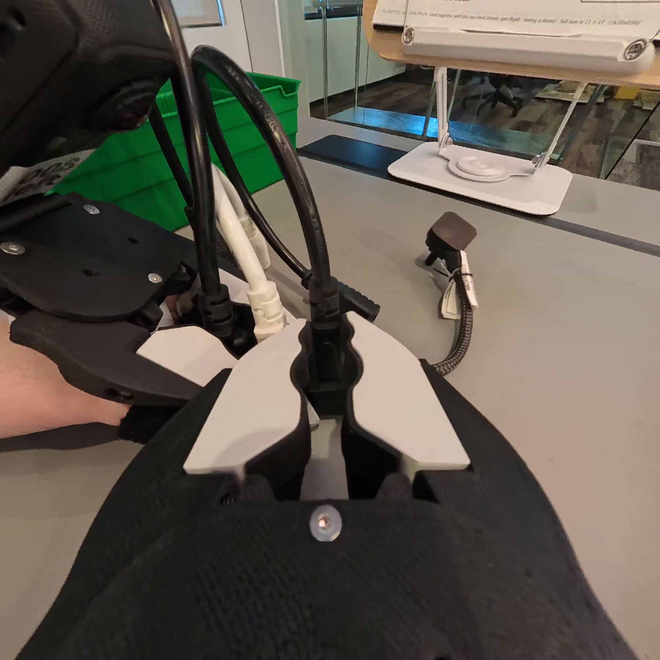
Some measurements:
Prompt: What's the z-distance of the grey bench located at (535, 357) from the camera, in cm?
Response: 20.1 centimeters

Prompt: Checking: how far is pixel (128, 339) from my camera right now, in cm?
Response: 10.7 centimeters

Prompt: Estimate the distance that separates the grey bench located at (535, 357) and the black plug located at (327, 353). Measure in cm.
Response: 16.1 centimeters

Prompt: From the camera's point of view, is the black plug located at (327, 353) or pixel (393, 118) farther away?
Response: pixel (393, 118)

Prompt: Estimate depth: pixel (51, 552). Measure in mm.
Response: 132 millimeters

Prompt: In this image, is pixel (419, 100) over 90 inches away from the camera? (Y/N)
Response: Y

